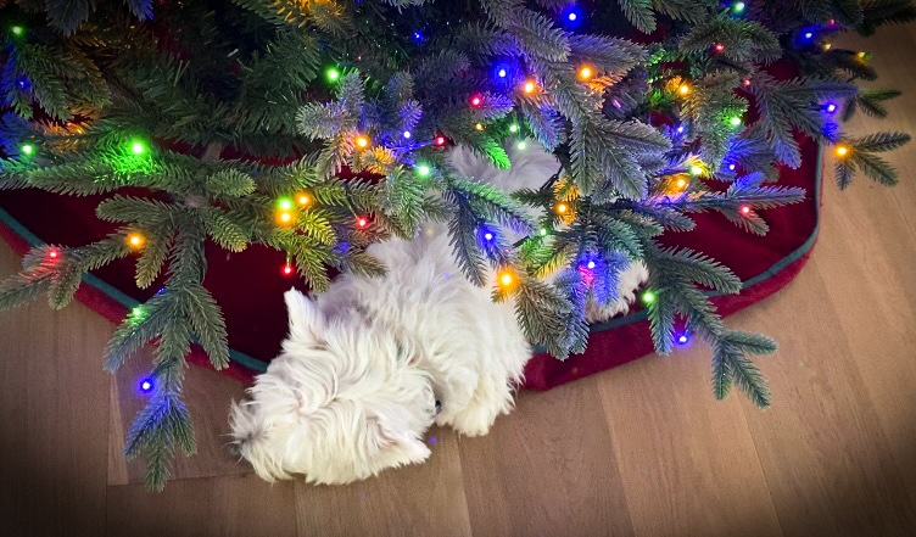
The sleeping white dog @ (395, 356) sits 1043mm from the camera.
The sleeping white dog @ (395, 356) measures 195mm across.
